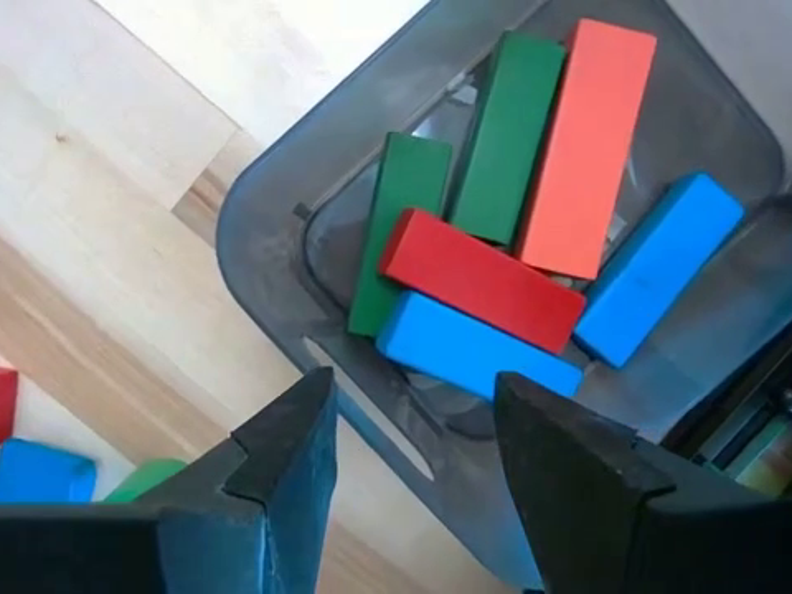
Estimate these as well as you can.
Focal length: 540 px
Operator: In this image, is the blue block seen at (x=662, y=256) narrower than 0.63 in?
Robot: No.
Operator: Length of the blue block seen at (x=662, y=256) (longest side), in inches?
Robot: 2.9 in.
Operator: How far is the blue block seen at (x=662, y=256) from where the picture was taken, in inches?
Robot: 7.7 in.
